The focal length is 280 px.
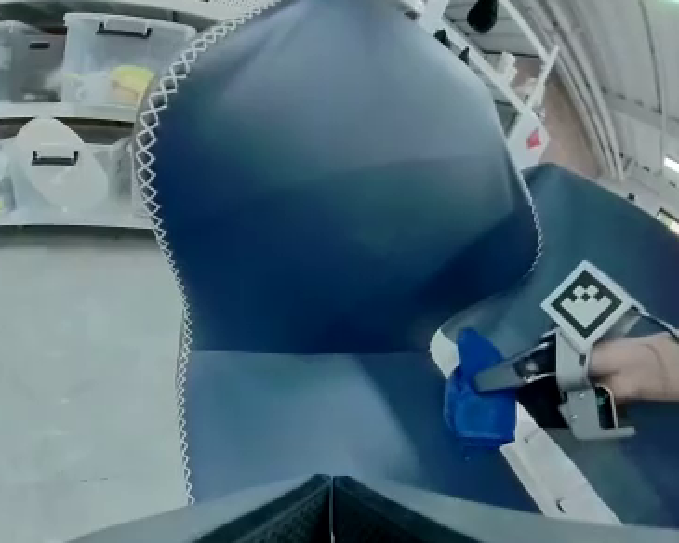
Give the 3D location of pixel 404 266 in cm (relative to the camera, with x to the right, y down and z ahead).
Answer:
(7.6, -0.7, 33.0)

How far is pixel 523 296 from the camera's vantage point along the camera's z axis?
15.76 inches

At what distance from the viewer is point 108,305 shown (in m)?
0.798

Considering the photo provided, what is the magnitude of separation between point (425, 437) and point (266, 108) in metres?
0.357

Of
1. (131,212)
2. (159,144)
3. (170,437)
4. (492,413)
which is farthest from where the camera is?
(131,212)

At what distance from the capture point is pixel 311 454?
0.215 meters

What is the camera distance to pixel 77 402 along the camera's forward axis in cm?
49.0

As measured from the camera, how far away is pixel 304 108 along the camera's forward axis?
209 mm

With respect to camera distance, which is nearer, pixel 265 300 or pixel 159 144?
pixel 159 144

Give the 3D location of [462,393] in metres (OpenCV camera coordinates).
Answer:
(0.153, 0.143, 0.307)

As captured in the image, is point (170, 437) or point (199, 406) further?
point (170, 437)

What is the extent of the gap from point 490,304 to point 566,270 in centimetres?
12.8

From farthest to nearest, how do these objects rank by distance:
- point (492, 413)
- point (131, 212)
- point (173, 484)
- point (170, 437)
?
point (131, 212)
point (170, 437)
point (173, 484)
point (492, 413)

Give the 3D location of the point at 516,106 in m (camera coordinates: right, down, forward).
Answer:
(1.212, -1.208, 1.759)

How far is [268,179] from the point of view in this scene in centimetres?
21.2

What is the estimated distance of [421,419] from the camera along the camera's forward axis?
1.017 feet

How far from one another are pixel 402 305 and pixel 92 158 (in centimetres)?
117.7

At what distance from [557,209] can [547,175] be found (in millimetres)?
56

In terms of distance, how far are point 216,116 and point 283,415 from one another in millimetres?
250

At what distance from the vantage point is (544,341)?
0.250m

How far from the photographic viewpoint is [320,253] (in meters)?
0.269

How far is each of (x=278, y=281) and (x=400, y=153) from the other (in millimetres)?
172

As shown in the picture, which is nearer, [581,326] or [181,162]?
[181,162]
